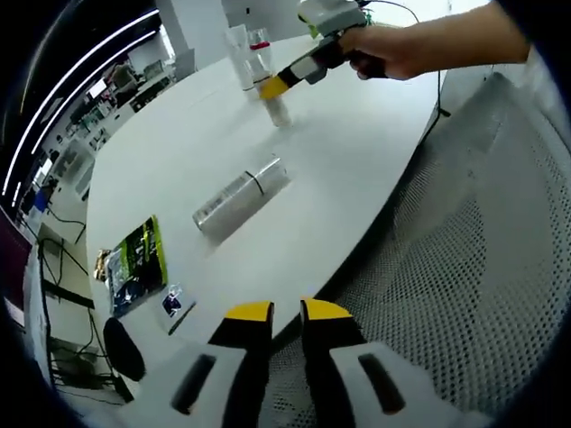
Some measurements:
Distance, point [282, 177] to point [267, 184]? (in mm)
Answer: Roughly 25 mm.
If you stretched a string from point [284, 168] straight to point [308, 233], how long would it be? (in mm)
Answer: Approximately 92 mm.
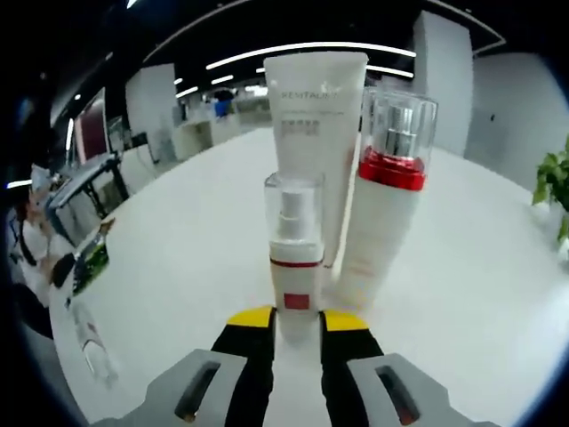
Distance, point [279, 376] to point [406, 186]? (in mm)
Answer: Roughly 153 mm.
If you stretched a string from point [403, 95] straight to point [252, 69], how long would it be? (in mm)
Answer: Approximately 4929 mm.
